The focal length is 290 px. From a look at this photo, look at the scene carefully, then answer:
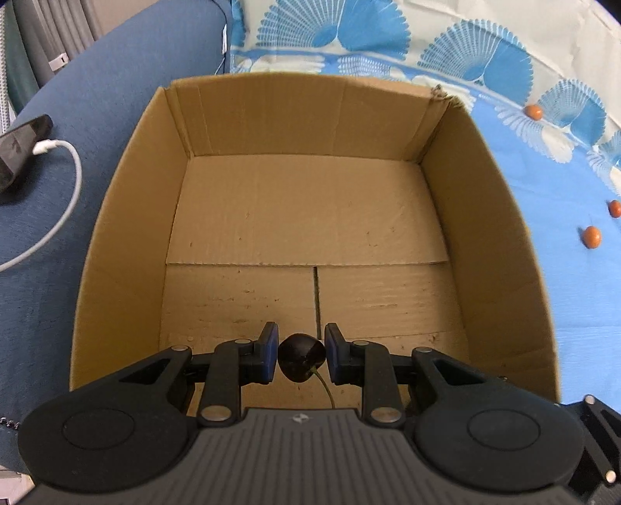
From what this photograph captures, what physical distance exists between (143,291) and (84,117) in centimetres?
15.6

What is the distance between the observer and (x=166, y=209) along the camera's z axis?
0.777 feet

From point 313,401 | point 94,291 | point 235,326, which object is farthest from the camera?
point 235,326

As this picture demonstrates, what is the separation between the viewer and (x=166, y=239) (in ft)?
0.773

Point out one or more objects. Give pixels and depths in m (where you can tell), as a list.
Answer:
- dark stemmed cherry (300, 357): 0.131 m
- phone (23, 148)
- open brown cardboard box (310, 218): 0.263 m

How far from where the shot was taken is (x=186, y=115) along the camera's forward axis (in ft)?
0.763

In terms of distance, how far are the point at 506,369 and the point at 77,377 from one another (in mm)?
272

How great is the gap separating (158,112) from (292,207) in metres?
0.151

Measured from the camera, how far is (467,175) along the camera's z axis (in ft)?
0.712

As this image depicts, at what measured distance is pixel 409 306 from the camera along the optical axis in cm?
23.4

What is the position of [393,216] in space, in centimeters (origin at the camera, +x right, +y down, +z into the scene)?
(8.8, -4.2, 26.8)

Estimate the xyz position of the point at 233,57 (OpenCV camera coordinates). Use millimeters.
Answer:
(-125, -363, 417)

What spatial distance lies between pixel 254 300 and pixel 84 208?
154mm

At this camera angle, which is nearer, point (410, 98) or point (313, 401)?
point (313, 401)

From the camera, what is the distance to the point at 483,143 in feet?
0.628

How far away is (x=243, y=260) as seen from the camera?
9.55 inches

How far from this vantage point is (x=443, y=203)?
26.1 cm

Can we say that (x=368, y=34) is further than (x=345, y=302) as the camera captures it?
Yes
